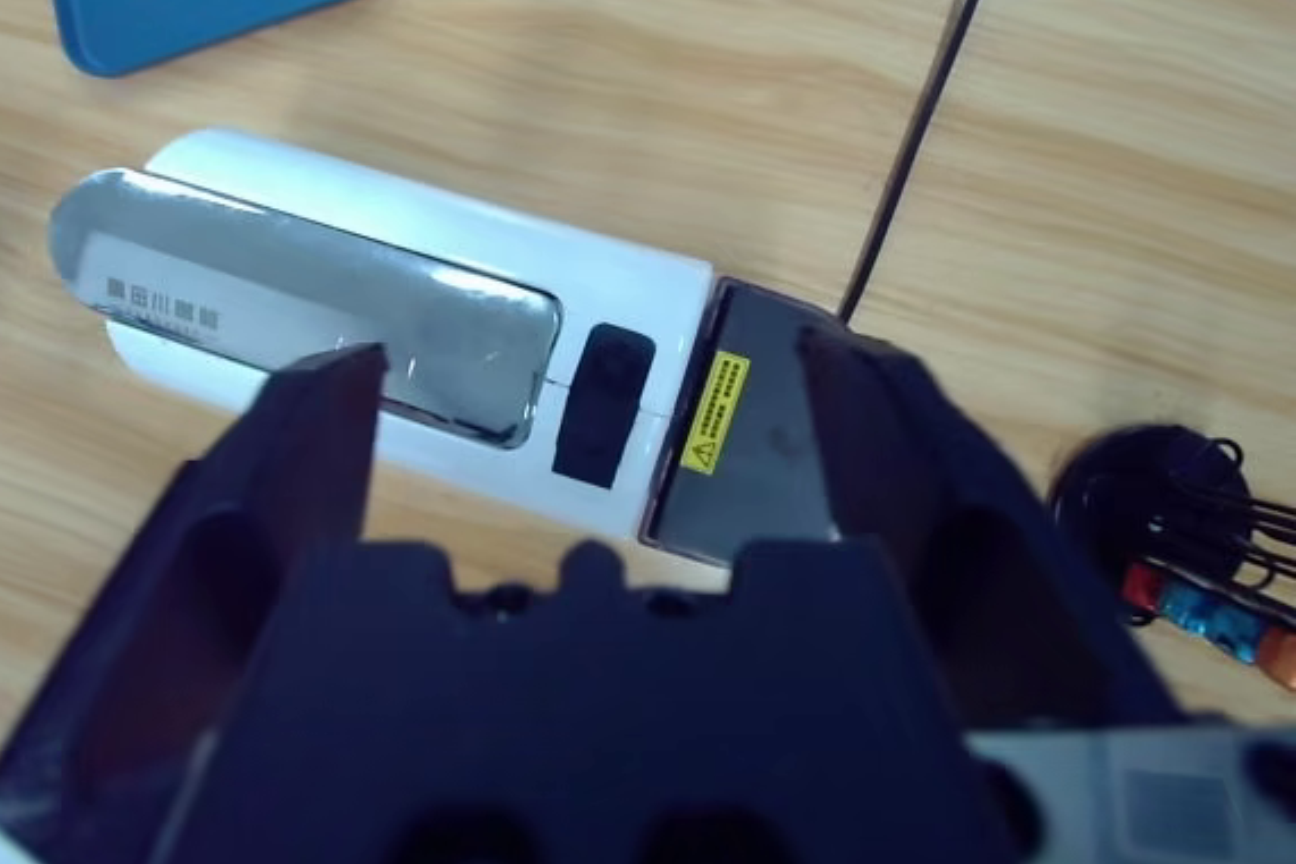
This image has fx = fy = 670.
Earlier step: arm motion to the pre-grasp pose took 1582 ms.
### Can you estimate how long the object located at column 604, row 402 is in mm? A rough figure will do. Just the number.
48

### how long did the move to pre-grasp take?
1582 ms

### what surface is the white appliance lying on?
a light wood-grain tabletop

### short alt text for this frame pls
Gripper above a white appliance on a wood-grain table

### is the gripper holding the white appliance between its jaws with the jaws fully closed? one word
No

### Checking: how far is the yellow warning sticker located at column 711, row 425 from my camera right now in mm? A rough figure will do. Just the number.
249

